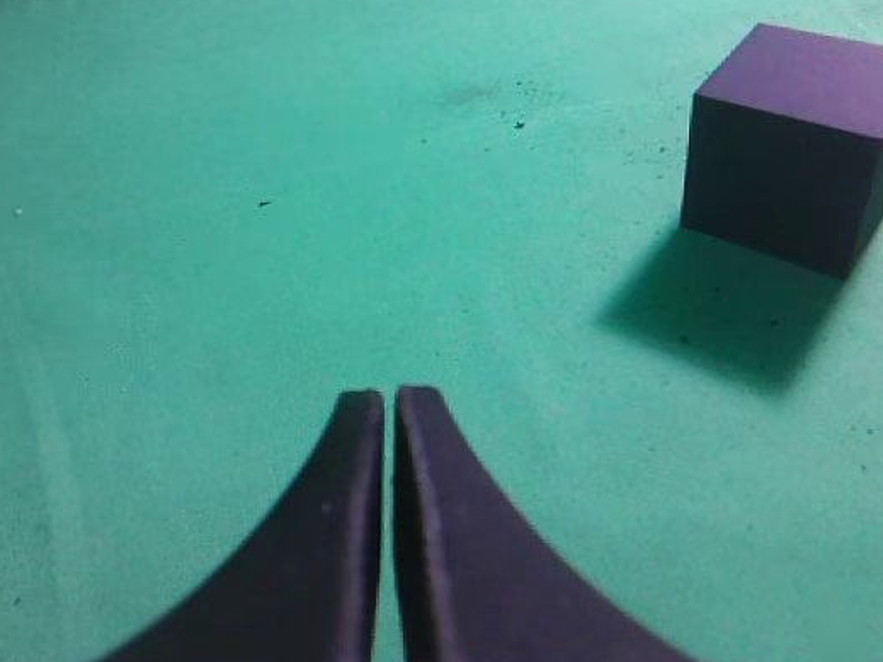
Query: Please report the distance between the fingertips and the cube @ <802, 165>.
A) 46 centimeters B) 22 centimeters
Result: B) 22 centimeters
